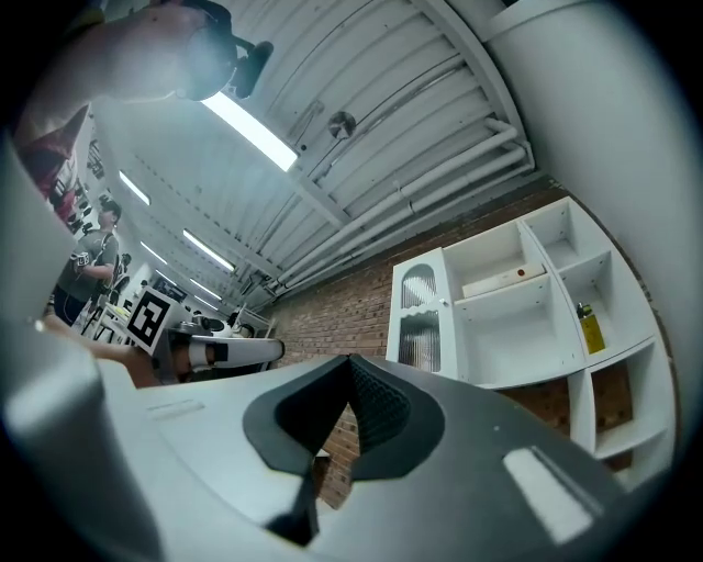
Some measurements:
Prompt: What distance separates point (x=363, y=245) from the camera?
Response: The camera is 5.7 feet from point (x=363, y=245).

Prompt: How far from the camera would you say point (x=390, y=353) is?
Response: About 2.2 feet from the camera.

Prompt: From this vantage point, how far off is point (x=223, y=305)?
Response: It's roughly 15.5 feet from the lens.

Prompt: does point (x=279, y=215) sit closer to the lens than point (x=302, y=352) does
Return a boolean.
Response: False

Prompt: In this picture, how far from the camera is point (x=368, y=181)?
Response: Around 5.0 feet.

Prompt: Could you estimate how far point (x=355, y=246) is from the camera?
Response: Its depth is about 5.7 feet.

